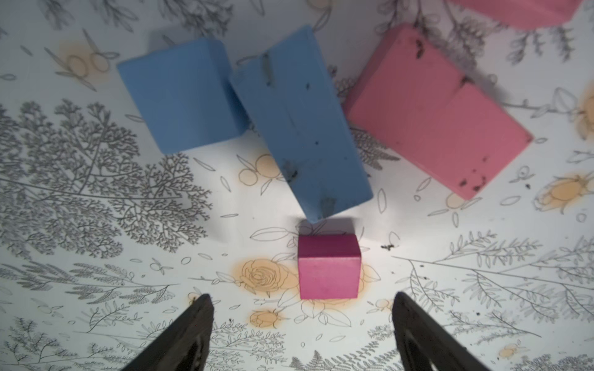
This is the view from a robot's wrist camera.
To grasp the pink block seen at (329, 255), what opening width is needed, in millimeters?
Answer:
My estimate is 30 mm.
